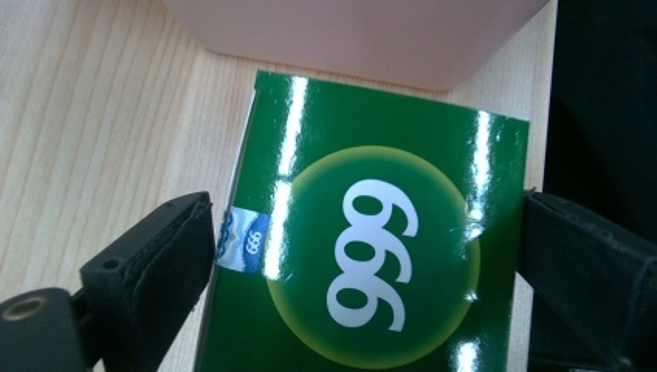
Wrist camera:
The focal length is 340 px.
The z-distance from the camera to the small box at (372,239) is 83 millimeters.
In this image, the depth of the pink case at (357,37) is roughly 136 millimeters.
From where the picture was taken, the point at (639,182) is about 175 millimeters away.
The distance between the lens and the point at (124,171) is 160 millimeters.
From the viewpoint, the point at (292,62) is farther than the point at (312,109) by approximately 77 millimeters.
